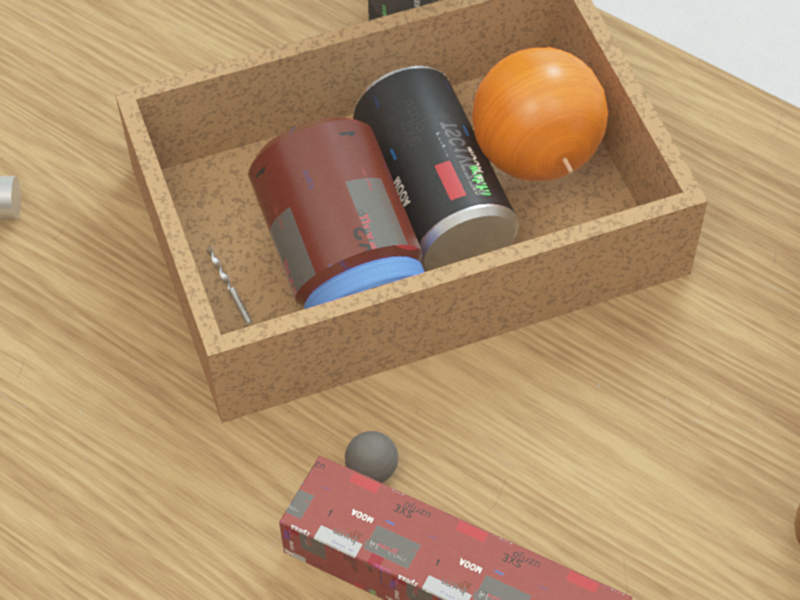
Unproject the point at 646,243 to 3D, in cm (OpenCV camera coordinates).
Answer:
(14.4, -3.3, 100.0)

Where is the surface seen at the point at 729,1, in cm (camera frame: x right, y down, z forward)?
(41.9, -37.9, 217.6)

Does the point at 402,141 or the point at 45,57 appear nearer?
the point at 402,141

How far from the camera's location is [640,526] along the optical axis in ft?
3.14

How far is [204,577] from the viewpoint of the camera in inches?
37.09

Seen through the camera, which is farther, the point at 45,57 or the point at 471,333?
the point at 45,57

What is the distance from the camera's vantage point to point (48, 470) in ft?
3.21

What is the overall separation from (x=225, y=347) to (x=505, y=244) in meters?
0.19

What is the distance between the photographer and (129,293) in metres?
1.05

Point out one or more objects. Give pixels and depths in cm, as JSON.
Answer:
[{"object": "can", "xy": [437, 166], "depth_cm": 101.0}, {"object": "jar", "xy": [333, 211], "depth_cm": 96.4}]

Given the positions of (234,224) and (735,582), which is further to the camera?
(234,224)

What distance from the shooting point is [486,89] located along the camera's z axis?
39.84 inches

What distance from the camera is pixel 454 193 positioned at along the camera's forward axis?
3.277 ft

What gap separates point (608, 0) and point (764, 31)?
0.654 ft

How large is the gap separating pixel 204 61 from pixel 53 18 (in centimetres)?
11.3

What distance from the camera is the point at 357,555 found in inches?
35.62

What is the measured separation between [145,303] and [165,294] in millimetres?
13

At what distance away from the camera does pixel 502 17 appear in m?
1.09
